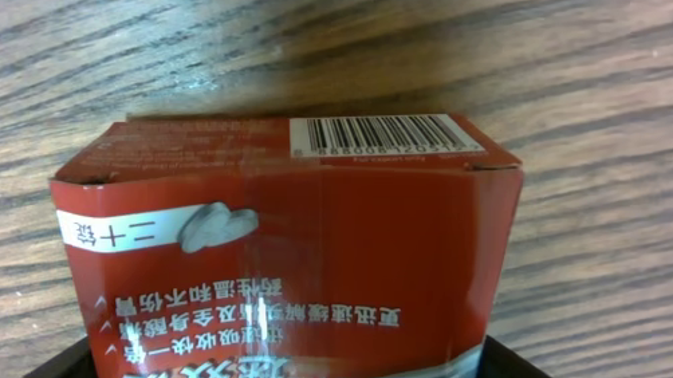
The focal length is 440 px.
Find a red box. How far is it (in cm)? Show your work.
Location: (284, 241)
Edge pixels: (73, 272), (499, 272)
Span in pixels = 499 - 73 = 426 px
Actual span ≈ 6.2 cm
Depth = focal length × actual span / span in pixels = 440 × 6.2 / 426 = 6.4 cm
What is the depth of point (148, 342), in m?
0.07
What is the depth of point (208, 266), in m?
0.06
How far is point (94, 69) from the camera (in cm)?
8.9
